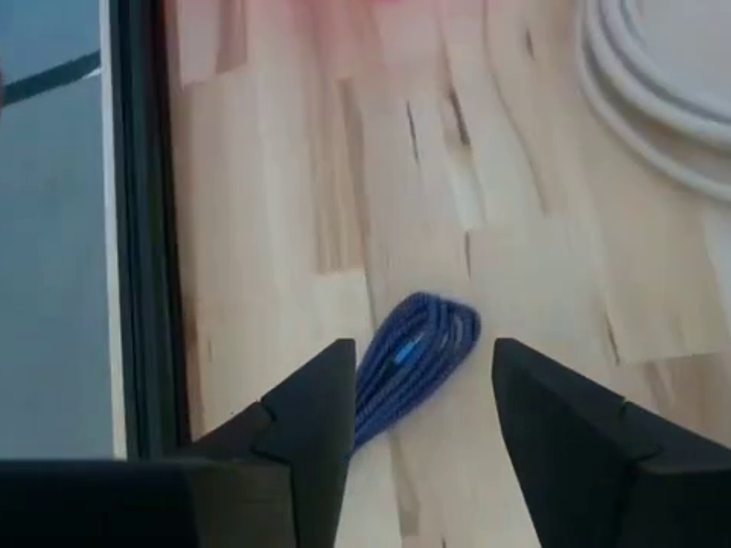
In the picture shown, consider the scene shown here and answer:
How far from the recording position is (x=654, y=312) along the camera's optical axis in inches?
7.03

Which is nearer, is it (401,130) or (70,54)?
(401,130)

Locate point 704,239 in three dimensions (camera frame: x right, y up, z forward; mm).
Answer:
(125, 13, 177)

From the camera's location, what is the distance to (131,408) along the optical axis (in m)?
0.226

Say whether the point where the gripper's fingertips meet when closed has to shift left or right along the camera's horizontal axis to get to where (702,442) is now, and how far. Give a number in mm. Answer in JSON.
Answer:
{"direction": "right", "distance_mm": 30}

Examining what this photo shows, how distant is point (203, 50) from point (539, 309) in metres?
0.217

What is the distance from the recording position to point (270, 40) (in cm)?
25.2

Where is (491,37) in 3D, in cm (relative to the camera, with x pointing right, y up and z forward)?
(5.5, 10.4, 21.5)

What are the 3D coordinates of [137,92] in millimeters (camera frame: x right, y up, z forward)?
(-118, 94, 259)

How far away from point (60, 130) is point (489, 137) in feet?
5.625

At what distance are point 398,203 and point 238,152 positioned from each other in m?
0.088

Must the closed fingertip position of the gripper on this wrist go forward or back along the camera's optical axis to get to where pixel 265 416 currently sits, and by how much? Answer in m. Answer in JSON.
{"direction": "back", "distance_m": 0.039}

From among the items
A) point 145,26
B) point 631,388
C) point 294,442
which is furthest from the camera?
point 145,26

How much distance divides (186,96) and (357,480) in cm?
21.0

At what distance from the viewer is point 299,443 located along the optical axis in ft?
0.204

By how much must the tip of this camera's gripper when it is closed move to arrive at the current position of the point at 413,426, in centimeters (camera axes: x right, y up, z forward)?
(0.6, -4.2, 9.1)

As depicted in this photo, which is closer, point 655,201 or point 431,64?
point 655,201

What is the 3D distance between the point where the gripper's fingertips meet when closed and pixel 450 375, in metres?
0.094

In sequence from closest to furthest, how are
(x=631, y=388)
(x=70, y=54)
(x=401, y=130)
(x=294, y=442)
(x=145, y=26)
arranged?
(x=294, y=442) → (x=631, y=388) → (x=401, y=130) → (x=145, y=26) → (x=70, y=54)

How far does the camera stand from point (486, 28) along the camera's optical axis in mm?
217

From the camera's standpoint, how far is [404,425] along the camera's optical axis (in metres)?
0.202

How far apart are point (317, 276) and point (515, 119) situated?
4.30 inches

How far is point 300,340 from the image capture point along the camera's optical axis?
0.729 ft

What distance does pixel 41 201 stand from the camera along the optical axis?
60.22 inches

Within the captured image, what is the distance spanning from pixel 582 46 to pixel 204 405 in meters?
0.230

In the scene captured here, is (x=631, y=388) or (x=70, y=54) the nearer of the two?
(x=631, y=388)

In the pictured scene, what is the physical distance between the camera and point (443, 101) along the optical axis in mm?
218
